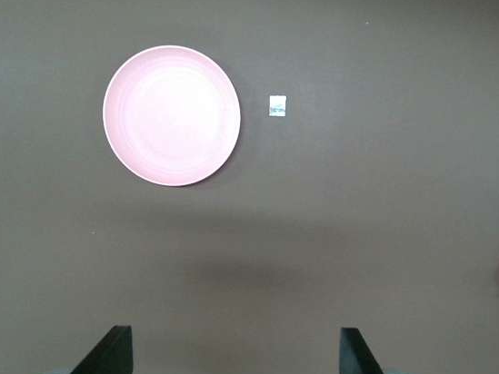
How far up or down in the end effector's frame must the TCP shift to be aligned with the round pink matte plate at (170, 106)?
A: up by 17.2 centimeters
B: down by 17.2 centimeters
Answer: A
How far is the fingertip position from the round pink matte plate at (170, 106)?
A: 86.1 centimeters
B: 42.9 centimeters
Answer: B
